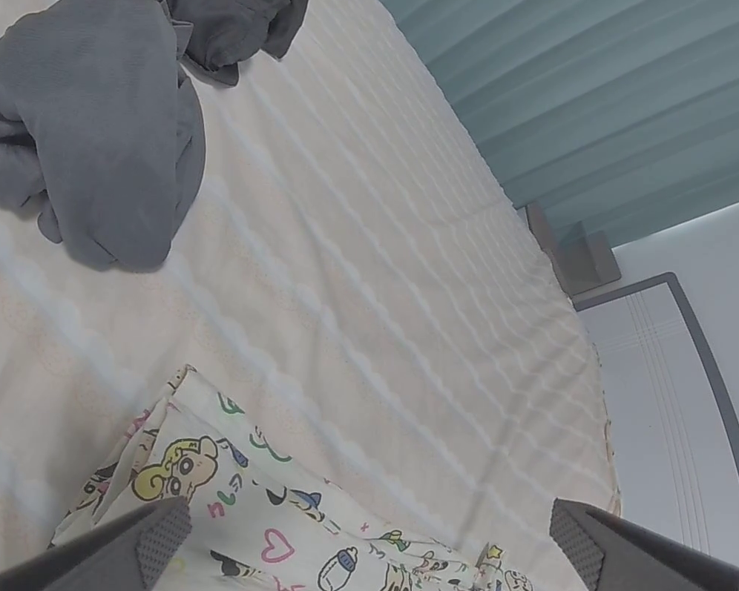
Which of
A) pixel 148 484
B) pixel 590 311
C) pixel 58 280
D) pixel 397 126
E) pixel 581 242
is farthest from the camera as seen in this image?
pixel 581 242

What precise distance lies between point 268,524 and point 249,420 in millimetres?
64

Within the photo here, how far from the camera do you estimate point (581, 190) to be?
1.50m

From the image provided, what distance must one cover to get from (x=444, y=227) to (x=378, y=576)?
0.54 metres

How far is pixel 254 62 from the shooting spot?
39.3 centimetres

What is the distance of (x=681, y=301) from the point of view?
115.5 centimetres

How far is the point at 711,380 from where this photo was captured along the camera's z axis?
2.941 ft

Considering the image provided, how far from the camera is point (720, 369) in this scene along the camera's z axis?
2.968 feet

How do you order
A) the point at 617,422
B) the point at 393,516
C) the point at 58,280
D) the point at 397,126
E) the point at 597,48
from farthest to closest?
the point at 597,48 → the point at 617,422 → the point at 397,126 → the point at 393,516 → the point at 58,280

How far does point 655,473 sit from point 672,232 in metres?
1.10

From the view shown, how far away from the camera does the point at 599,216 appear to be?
1.56 m

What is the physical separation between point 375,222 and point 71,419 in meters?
0.38

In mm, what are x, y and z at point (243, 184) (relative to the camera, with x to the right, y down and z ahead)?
(-107, -95, 314)

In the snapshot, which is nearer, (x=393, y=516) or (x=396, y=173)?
(x=393, y=516)

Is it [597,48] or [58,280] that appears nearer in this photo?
[58,280]

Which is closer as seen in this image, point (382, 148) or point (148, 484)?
point (148, 484)

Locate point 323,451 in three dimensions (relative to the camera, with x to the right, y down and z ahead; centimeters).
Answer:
(-3.6, 12.0, 28.0)

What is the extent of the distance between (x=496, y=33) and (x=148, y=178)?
143.1cm

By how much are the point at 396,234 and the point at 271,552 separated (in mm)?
397

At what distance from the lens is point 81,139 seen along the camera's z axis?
15.4 cm

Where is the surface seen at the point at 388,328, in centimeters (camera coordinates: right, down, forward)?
(2.0, 3.5, 41.1)

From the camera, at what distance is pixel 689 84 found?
107.1 centimetres

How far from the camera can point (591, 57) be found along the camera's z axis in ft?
3.73
